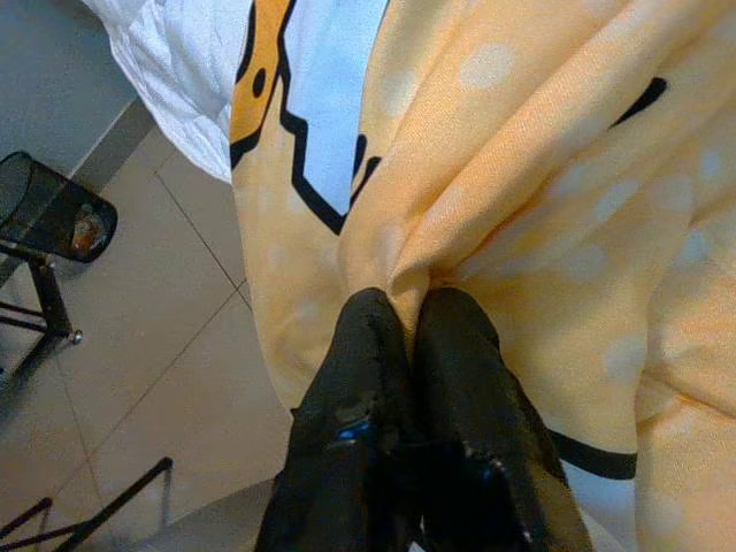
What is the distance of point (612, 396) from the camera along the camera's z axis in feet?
0.356

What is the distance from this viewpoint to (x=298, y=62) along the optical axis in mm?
161

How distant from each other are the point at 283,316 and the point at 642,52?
139 mm

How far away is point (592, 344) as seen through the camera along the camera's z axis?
0.106 metres

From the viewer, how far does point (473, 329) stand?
7.6 centimetres

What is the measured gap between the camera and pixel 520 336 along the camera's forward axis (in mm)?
106

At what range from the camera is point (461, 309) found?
0.080 meters

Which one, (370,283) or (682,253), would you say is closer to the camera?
(370,283)

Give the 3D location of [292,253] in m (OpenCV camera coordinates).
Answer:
(-0.027, -0.007, 0.167)

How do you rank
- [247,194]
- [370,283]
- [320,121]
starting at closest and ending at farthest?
[370,283]
[320,121]
[247,194]

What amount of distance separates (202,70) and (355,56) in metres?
0.213

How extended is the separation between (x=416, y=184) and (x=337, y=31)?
8.2 centimetres

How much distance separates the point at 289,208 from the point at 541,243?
97mm

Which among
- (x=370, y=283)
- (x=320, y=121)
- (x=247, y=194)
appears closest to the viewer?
(x=370, y=283)

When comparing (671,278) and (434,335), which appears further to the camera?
(671,278)

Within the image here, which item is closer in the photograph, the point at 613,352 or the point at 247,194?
the point at 613,352

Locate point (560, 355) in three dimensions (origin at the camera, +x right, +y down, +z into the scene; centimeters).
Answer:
(4.4, 1.9, 10.7)

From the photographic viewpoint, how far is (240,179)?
0.677 feet

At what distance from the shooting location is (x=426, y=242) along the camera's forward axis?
83mm

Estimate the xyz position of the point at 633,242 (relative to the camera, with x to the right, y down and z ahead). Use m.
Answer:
(0.061, -0.007, 0.106)

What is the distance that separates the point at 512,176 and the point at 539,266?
2.8 centimetres

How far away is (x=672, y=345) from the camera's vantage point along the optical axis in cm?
12.1
